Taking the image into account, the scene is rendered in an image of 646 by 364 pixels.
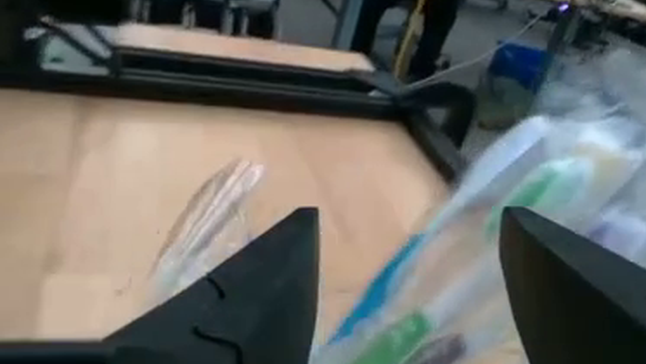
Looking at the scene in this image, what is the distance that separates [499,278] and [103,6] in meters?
0.160

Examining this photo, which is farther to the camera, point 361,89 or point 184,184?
point 361,89

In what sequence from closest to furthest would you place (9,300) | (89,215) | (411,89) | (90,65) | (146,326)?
1. (146,326)
2. (9,300)
3. (89,215)
4. (90,65)
5. (411,89)

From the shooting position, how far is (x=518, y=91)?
10.005 ft

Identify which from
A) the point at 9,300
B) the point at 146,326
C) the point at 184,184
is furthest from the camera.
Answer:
the point at 184,184

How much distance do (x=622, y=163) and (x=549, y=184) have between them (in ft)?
0.066

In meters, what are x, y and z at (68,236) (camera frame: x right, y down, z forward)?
(-0.148, 0.031, 0.340)

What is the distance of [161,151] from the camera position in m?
0.436

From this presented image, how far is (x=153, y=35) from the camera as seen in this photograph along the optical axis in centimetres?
59.9

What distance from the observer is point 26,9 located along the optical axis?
0.637 ft

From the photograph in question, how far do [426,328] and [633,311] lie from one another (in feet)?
0.371

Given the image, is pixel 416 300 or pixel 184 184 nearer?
pixel 416 300

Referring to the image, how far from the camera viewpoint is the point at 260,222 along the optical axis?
39.0cm

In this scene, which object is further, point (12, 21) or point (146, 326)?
point (12, 21)

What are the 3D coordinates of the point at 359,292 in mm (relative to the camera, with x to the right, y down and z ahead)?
(23, 68, 354)

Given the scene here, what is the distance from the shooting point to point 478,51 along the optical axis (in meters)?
3.376

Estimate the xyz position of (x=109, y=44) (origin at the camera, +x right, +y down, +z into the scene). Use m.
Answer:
(-0.186, -0.121, 0.492)

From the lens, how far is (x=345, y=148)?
509 millimetres

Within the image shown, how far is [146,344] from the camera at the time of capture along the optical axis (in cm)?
5.9

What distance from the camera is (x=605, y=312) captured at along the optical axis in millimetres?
69

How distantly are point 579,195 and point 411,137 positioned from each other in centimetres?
41.6

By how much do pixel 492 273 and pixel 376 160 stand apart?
34.0 centimetres

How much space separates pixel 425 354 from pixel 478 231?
42 millimetres
